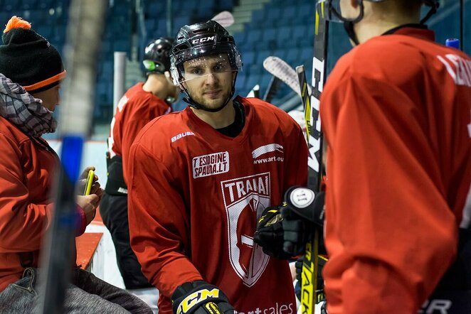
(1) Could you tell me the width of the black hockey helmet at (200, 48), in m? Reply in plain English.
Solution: Width-wise, the black hockey helmet at (200, 48) comes in at 0.21 m.
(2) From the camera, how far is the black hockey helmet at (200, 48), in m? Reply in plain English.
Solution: From the lens, the black hockey helmet at (200, 48) is about 3.09 m away.
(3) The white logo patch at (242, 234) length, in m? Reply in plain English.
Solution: The estimated length of the white logo patch at (242, 234) is 0.31 m.
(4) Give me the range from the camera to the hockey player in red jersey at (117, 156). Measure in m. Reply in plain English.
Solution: The hockey player in red jersey at (117, 156) sits 4.89 m from the camera.
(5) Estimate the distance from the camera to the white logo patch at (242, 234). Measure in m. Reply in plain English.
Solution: The white logo patch at (242, 234) sits 2.96 m from the camera.
